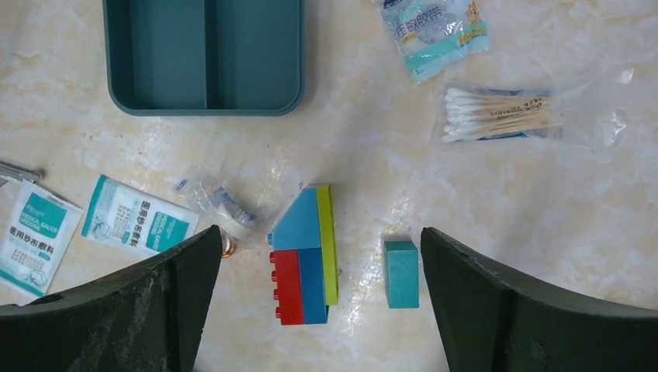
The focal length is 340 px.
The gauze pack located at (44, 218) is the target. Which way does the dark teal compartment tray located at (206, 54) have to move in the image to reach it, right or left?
left
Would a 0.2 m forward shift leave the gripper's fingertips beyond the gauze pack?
Yes
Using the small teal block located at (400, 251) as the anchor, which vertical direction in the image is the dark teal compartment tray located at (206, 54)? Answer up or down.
up
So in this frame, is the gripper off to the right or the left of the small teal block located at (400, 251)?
left
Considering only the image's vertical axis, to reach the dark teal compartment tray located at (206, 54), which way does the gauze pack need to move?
up
